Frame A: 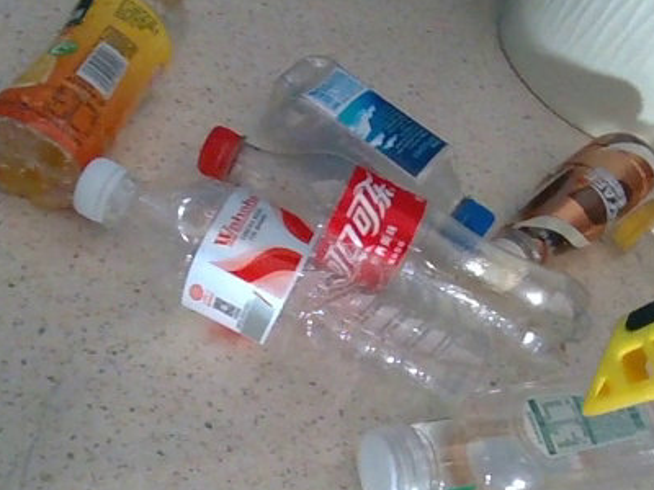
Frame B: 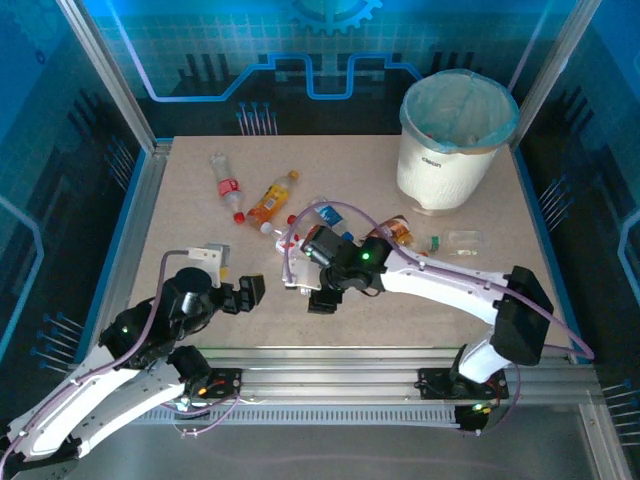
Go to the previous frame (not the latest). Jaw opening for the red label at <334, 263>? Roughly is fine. 45 millimeters
